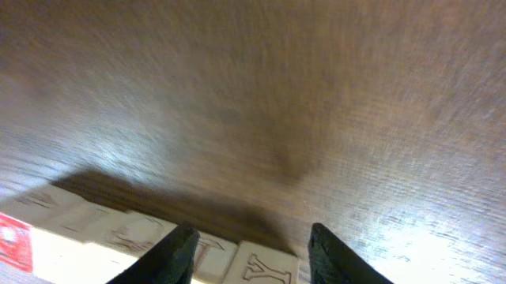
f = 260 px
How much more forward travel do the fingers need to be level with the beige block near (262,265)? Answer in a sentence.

For the fingertips to be even with the beige block near (262,265), the arm must advance 0.4 inches.

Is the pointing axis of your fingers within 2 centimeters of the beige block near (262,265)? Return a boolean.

False

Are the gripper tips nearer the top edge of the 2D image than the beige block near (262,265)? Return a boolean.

True.

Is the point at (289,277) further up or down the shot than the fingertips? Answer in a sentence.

The point at (289,277) is further down in the shot.

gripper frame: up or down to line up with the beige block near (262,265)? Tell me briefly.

Go down.

